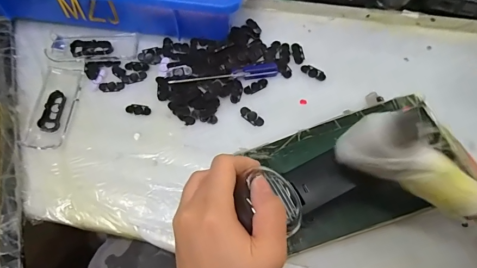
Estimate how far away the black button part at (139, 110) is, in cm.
37.2
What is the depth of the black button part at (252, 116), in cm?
35.8
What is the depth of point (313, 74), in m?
0.373
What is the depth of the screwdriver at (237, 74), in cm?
37.5
